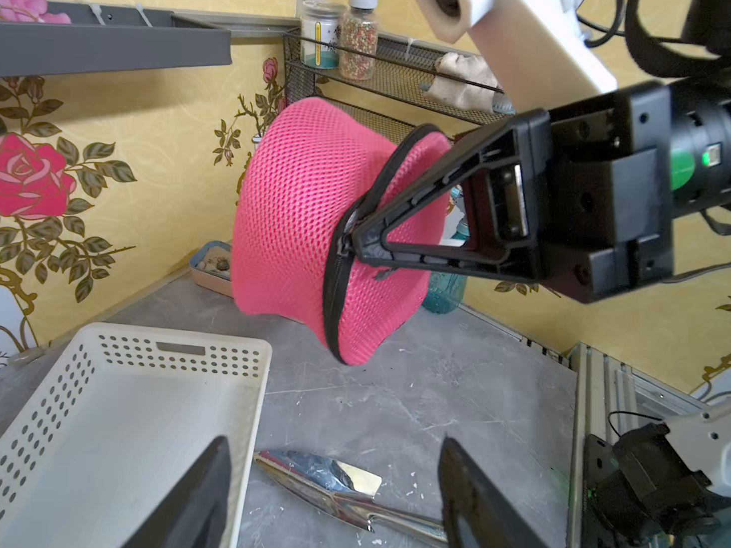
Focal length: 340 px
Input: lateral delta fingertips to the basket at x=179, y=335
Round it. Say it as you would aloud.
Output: Twenty-one centimetres left
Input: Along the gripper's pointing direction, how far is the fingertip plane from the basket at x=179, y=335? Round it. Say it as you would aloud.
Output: Thirty-two centimetres
